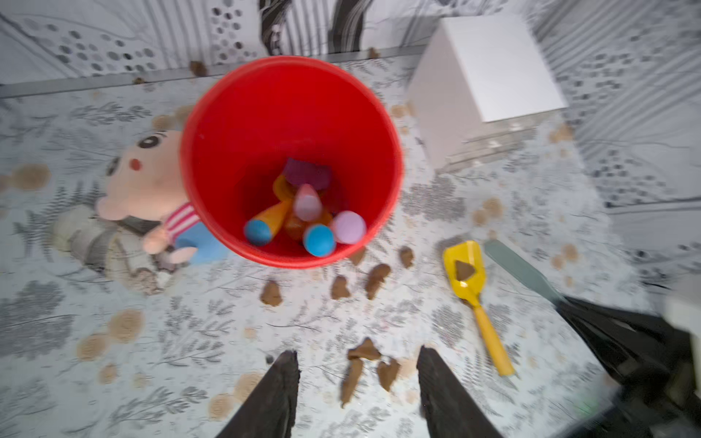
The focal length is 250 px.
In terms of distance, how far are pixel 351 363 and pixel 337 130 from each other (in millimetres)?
314

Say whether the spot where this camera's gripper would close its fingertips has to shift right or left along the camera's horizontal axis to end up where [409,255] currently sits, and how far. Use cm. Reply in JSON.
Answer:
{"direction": "right", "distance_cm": 9.3}

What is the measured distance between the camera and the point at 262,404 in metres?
0.07

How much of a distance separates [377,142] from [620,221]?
26.48 inches

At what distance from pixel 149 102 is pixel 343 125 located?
1.069 ft

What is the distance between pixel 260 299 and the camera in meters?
0.36

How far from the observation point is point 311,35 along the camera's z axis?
1.526 feet

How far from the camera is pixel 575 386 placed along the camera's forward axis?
0.44 m

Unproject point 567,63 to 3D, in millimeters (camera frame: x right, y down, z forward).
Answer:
(526, -363, 608)

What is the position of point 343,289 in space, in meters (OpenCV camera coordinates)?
(-0.017, 0.103, 0.389)

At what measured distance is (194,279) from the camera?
35.4cm

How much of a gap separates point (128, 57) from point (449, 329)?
67.0cm

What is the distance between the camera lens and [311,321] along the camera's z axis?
1.225ft

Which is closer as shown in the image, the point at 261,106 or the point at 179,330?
the point at 261,106

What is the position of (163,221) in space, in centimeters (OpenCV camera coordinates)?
(-23.9, 0.2, 30.8)

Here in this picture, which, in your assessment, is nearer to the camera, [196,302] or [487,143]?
[196,302]

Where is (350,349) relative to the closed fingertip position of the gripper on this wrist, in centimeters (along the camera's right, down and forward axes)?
(-0.7, 13.5, 28.0)

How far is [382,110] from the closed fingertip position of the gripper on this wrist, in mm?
240

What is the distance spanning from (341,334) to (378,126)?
0.28 m

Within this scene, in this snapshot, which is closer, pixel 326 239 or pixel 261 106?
pixel 326 239

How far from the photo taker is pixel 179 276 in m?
0.35

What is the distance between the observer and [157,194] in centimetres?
28.6

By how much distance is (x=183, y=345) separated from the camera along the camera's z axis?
0.33m

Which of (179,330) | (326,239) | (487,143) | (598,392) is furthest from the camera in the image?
(598,392)

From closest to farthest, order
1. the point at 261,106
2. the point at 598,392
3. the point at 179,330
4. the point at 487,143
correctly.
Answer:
the point at 261,106, the point at 179,330, the point at 487,143, the point at 598,392

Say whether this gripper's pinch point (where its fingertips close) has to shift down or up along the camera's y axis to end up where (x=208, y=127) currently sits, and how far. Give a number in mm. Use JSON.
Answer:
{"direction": "up", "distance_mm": 135}

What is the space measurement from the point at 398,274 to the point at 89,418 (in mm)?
436
